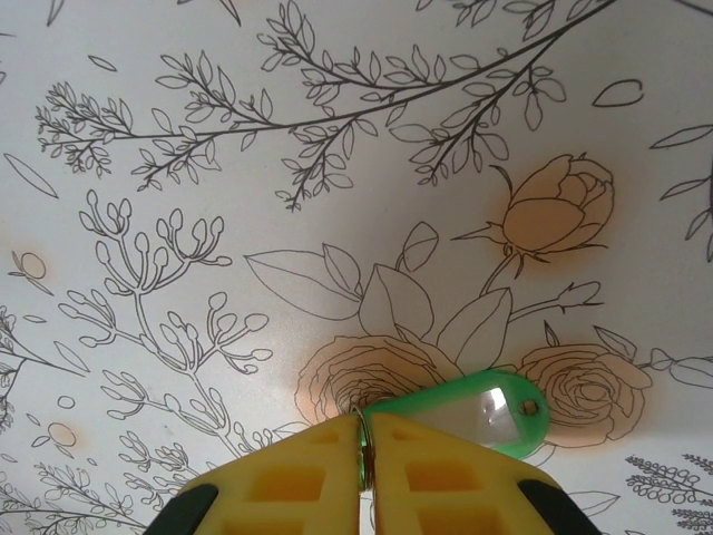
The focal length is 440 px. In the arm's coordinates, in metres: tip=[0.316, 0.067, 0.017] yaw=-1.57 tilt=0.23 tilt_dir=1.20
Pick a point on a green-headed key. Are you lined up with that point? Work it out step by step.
Green-headed key: at (479, 416)
Where the gripper would land: (371, 411)
Offset right in the image ≈ 0.023 m
Offset up in the image ≈ 0.004 m
Image right, in the arm's axes = (cos(yaw), sin(yaw)) = (cos(-1.57), sin(-1.57)) = (0.001, -1.000)
Image up, in the arm's axes = (-sin(yaw), cos(yaw)) = (1.000, 0.001)
Move = offset right · image right + offset up · image up = 0.023 · (0.001, -1.000) + 0.004 · (1.000, 0.001) = (0.004, -0.023) m
Goal = tip + move = (0.316, 0.067) + (0.004, -0.023) = (0.320, 0.044) m
Distance to move = √(0.004² + (-0.023)²) = 0.023 m
Lined up (within 0.02 m)? 0.023 ≥ 0.02, so no
